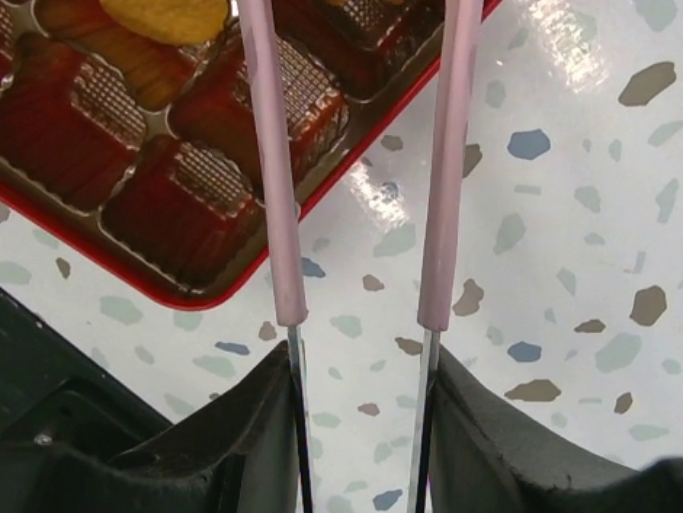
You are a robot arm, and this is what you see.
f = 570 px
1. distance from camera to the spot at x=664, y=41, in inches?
7.7 in
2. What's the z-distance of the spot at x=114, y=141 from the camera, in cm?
22.1 cm
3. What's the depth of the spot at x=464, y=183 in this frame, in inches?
8.9 in
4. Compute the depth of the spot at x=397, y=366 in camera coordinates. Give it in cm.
27.2 cm
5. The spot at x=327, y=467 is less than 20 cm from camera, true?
No
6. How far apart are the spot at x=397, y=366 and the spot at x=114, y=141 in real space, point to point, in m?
0.157 m
